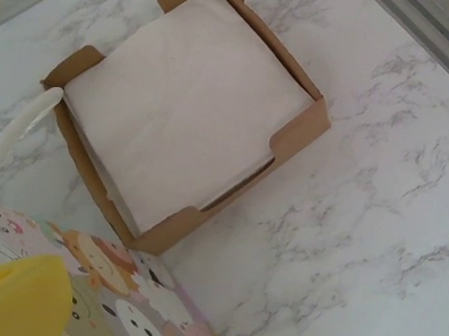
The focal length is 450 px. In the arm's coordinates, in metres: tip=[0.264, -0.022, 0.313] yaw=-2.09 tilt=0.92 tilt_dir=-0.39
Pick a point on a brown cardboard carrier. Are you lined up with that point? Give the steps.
Brown cardboard carrier: pixel (311, 123)
Spot straight below the gripper: (350, 325)
Gap right in the picture ≈ -0.024 m
Gap up in the picture ≈ 0.163 m
Picture right, in the arm's axes = (cos(yaw), sin(yaw)) = (cos(-2.09), sin(-2.09)) = (-0.496, -0.868)
Picture up, in the arm's axes = (-sin(yaw), cos(yaw)) = (0.868, -0.496)
Move = gap right × picture right + gap up × picture up = -0.024 × (-0.496, -0.868) + 0.163 × (0.868, -0.496) = (0.153, -0.060) m
New position = tip + move = (0.264, -0.022) + (0.153, -0.060) = (0.417, -0.082) m
Length of the move = √(0.153² + (-0.060)²) = 0.164 m
Lined up (within 0.02 m)? 0.164 ≥ 0.02, so no
